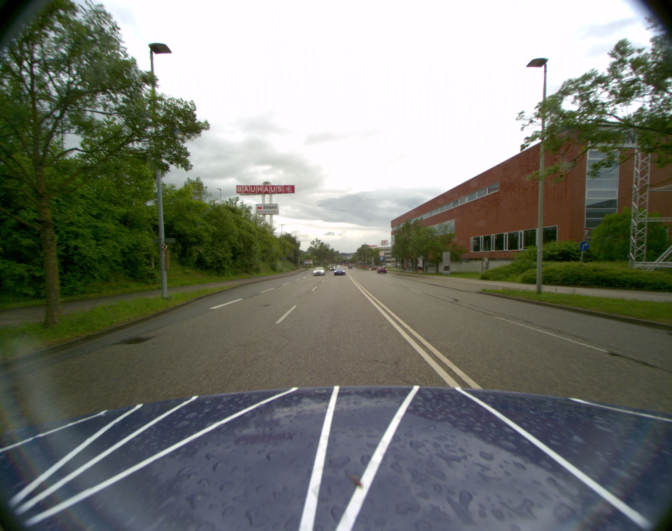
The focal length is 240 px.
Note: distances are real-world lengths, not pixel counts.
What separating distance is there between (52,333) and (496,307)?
1357 centimetres

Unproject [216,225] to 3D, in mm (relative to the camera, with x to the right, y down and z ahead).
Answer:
(-12639, -4414, 24686)

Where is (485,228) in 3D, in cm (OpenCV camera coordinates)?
(2348, -629, 3747)

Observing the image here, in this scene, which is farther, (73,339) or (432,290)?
(432,290)

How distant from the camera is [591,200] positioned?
81.0 feet

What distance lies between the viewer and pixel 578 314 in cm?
790

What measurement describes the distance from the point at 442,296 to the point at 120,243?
17.5m

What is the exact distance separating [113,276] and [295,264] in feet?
209

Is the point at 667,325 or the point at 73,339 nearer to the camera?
the point at 73,339

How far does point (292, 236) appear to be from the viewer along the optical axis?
79.7m

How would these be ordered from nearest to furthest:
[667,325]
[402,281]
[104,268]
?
1. [667,325]
2. [104,268]
3. [402,281]

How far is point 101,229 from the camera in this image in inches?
446

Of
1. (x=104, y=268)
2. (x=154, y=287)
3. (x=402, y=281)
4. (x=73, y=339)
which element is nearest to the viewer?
(x=73, y=339)

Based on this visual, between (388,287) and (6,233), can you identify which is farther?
(388,287)

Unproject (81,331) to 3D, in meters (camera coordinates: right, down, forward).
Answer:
(-6.05, 1.50, 5.59)

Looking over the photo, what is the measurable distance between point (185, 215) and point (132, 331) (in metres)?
17.2

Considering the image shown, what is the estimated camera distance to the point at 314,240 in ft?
191

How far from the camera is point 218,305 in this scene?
35.9 ft

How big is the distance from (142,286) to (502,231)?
41318 millimetres

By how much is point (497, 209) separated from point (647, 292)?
87.3 ft

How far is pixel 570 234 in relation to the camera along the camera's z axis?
24718 mm

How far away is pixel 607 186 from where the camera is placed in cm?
2526

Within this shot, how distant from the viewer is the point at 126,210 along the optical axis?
45.5 feet
